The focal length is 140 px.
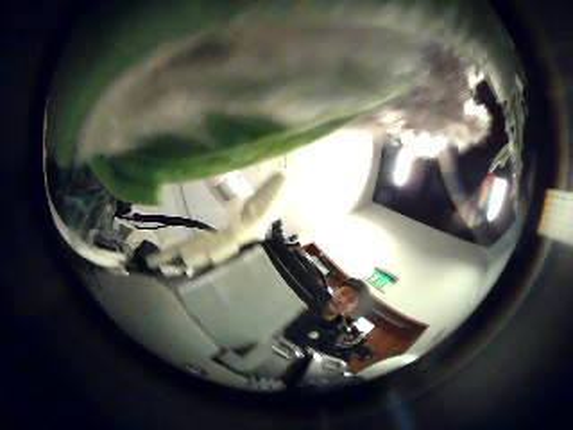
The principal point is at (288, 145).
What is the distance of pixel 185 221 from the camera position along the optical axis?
0.187 m
